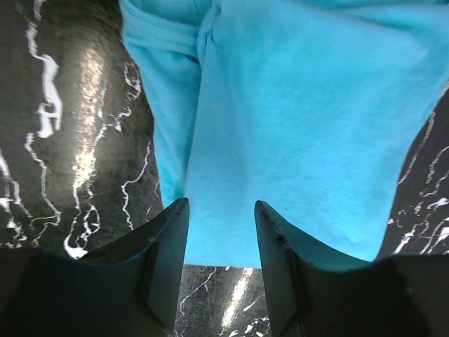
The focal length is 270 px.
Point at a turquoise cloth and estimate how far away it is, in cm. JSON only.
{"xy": [292, 104], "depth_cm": 17.6}
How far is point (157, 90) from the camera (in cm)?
16.1
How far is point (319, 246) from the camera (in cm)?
8.5
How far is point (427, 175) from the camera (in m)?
0.25
